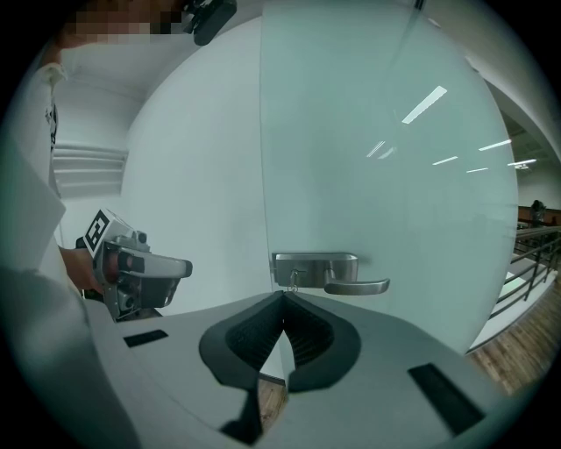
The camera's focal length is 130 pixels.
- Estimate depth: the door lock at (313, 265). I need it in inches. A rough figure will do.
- 10 inches from the camera.
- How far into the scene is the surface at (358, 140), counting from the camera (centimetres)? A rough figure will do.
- Maybe 22 centimetres.
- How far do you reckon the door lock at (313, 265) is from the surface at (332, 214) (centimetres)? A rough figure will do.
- Straight line: 11 centimetres.
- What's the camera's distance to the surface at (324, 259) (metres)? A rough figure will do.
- 0.24 metres.
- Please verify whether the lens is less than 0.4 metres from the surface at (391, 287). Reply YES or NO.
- YES
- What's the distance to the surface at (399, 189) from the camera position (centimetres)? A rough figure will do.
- The surface at (399, 189) sits about 21 centimetres away.
